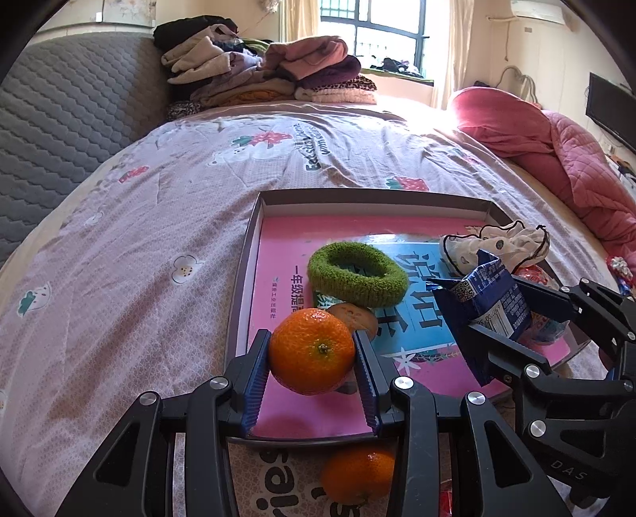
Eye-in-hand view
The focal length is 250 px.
If the camera may only move in a straight line, which of the tangerine at 312,348 or the green hair scrunchie is the longer trip to bump? The green hair scrunchie
Adding atmospheric haze in post, where far objects fade toward gray, which of the tangerine at 312,348 or the green hair scrunchie would fade more toward gray? The green hair scrunchie
